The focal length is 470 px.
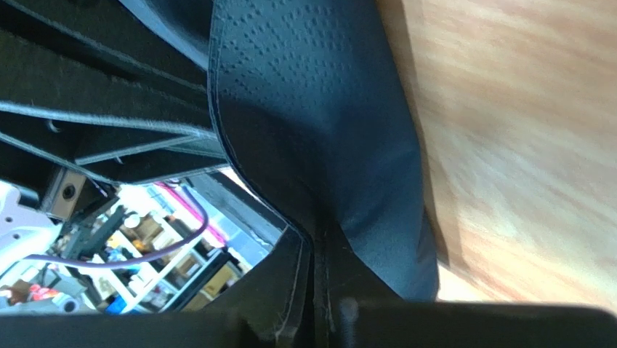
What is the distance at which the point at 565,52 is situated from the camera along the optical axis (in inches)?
2.82

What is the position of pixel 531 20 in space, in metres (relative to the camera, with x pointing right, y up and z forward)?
(0.035, 0.024, 0.072)

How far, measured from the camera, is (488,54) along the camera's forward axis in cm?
8.3

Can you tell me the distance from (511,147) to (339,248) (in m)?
0.04

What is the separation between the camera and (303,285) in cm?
8.9

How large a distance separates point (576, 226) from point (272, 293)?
69 mm

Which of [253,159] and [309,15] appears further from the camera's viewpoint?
[253,159]

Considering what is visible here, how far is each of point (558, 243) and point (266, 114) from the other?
7.8 centimetres

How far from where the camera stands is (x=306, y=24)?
95 mm

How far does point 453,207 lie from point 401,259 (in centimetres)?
2.7

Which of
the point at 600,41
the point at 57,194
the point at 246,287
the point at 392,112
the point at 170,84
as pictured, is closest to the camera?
the point at 600,41

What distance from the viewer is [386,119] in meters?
0.11

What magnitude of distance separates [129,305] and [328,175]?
471.1 centimetres

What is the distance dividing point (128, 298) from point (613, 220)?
15.691 ft

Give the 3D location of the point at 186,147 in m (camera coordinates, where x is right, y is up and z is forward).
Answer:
(-0.042, 0.009, 0.163)

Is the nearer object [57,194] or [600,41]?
[600,41]

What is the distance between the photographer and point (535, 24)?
7.2 cm

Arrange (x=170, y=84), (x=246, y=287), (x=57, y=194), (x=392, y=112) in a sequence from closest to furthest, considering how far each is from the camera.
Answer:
(x=246, y=287) → (x=392, y=112) → (x=170, y=84) → (x=57, y=194)

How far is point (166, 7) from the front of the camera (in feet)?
0.50

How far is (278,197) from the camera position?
12.4cm

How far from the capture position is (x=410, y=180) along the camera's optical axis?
12.7 centimetres

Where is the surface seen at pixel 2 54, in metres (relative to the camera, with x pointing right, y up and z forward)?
(-0.075, 0.029, 0.114)

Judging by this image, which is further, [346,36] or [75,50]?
[75,50]
